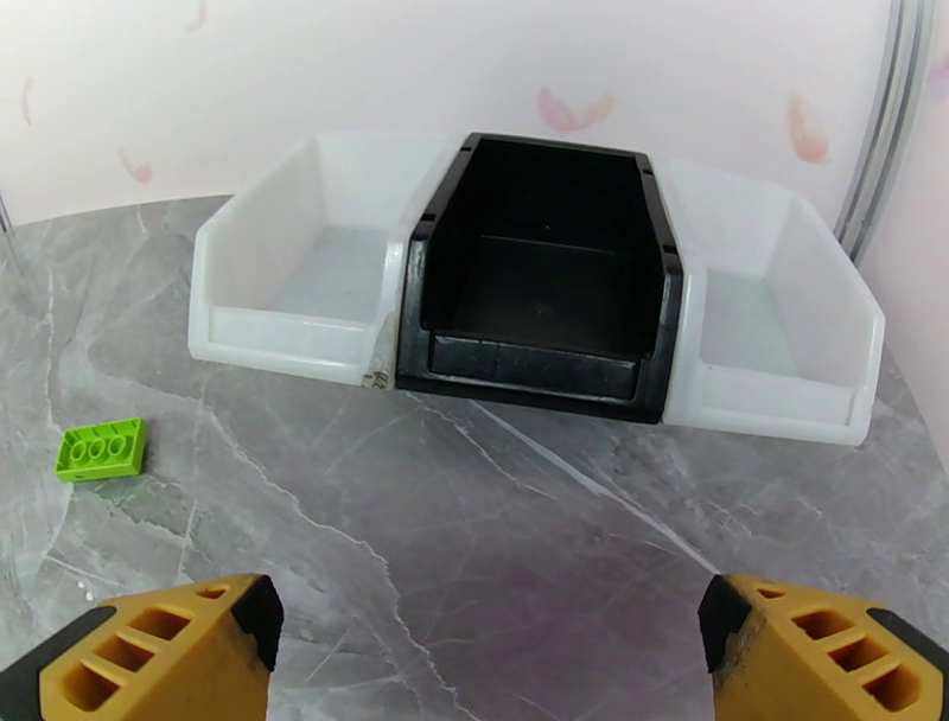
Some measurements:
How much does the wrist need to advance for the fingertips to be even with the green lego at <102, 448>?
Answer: about 10.2 cm
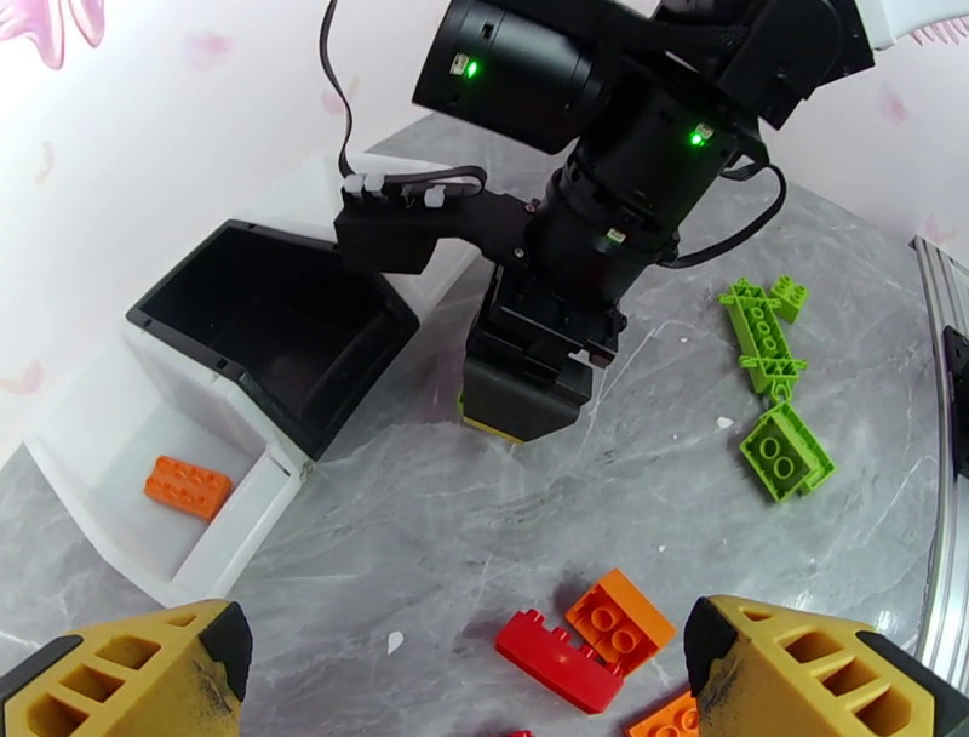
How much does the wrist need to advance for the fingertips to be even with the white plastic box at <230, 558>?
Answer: about 11.2 cm
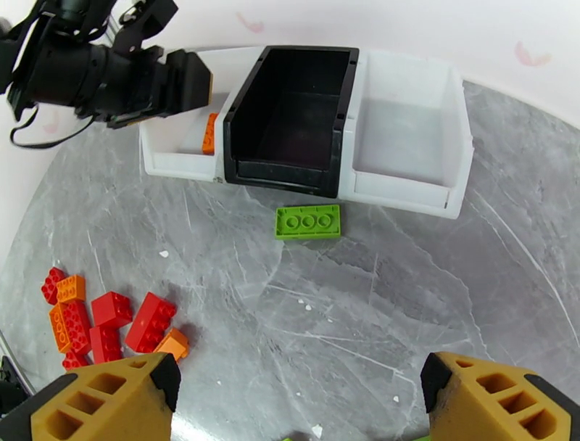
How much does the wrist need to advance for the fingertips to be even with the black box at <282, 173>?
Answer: about 22.8 cm
